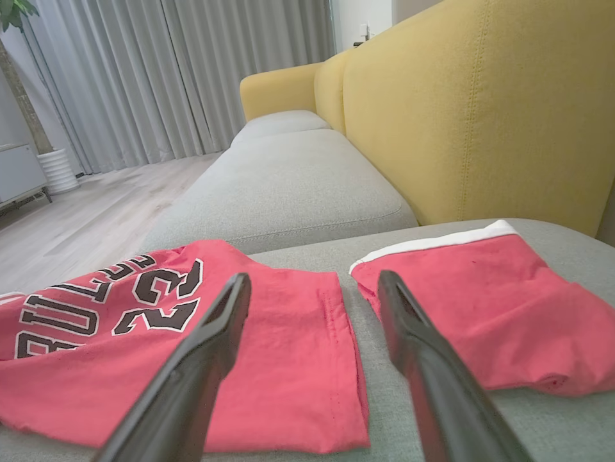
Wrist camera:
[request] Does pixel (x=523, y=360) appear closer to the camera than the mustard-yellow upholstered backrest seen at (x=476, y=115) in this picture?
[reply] Yes.
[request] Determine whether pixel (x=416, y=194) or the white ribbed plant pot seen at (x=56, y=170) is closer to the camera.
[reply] Pixel (x=416, y=194).
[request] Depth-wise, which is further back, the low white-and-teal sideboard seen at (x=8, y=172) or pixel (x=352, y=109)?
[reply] The low white-and-teal sideboard seen at (x=8, y=172).
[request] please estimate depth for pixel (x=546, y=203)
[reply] 0.534 m.
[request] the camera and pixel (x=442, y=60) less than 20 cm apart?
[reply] No.
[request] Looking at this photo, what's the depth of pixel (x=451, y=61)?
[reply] 0.509 m.
